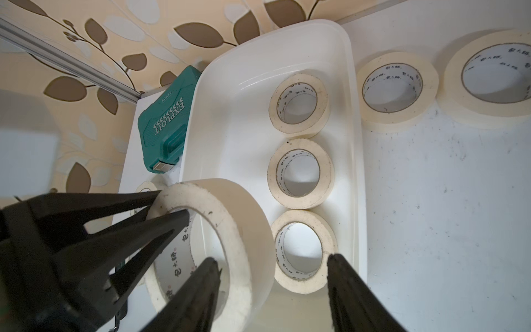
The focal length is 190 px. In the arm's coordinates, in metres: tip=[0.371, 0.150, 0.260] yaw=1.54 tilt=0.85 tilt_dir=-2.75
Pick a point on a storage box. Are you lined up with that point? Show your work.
Storage box: at (355, 149)
Spot straight below the gripper: (328, 238)
Offset right in the picture ≈ 0.050 m
Offset up in the picture ≈ 0.105 m
Picture right, in the arm's axes = (cos(yaw), sin(yaw)) = (cos(1.54), sin(1.54)) = (0.031, 1.000)
Picture up, in the arm's axes = (-sin(yaw), cos(yaw)) = (-1.000, 0.031)
Move = offset right × picture right + offset up × picture up = 0.050 × (0.031, 1.000) + 0.105 × (-1.000, 0.031) = (-0.103, 0.053) m
New position = tip + move = (0.371, 0.150) + (-0.103, 0.053) = (0.268, 0.203) m
Length of the move = √((-0.103)² + 0.053²) = 0.116 m
Lined up (within 0.02 m)? 0.116 ≥ 0.02, so no
